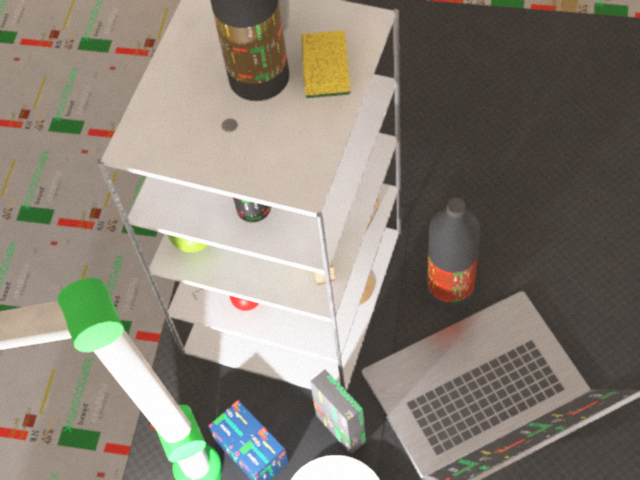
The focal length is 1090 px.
Question: Which is nearer in depth, the sponge at (x=325, y=64) or the bottle at (x=452, y=256)? Reply in plain English.
Answer: Of the sponge at (x=325, y=64) and the bottle at (x=452, y=256), nearest the camera position is the sponge.

Question: how far away is the laptop at (x=485, y=392) from the camera in this shot
I need it in cm. Reply in plain English.
Answer: From the look of it, the laptop at (x=485, y=392) is 197 centimeters from the camera.

Question: Can you tell how far the box at (x=338, y=411) is from the camera (cm)? Reply in plain English.
Answer: The depth of the box at (x=338, y=411) is 181 centimeters.

Question: What distance separates point (x=515, y=280) from the camera (cm)? Reply in plain English.
Answer: The distance between the lens and point (x=515, y=280) is 210 centimeters.

Question: whats closer to the camera point (x=425, y=431) or point (x=542, y=124)
Reply in plain English.
Answer: Of point (x=425, y=431) and point (x=542, y=124), the one in front from the camera's view is point (x=425, y=431).

